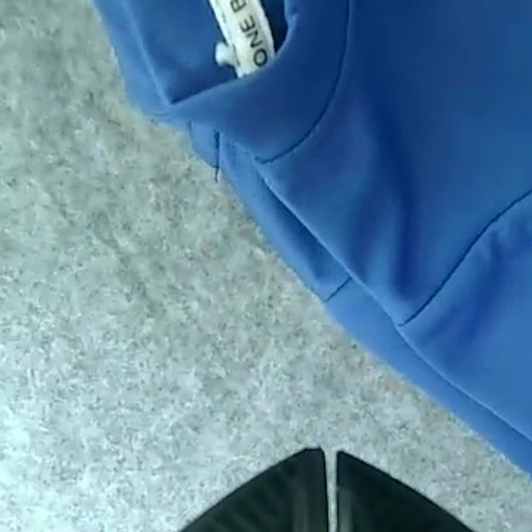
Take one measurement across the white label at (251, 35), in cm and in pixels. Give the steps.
True size ≈ 1.0 cm
Edge pixels: (224, 38), (271, 33)
Apparent size = sqrt((271 - 224)^2 + (38 - 33)^2) = 47 px
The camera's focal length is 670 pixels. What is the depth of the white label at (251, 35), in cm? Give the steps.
Distance = focal length * true size / apparent size = 670 * 1.0 / 47 = 14.3 cm
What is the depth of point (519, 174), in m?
0.182
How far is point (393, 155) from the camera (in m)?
0.178
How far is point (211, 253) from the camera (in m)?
0.201
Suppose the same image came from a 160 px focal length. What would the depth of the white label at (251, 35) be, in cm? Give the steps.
Distance = focal length * true size / apparent size = 160 * 1.0 / 47 = 3.4 cm
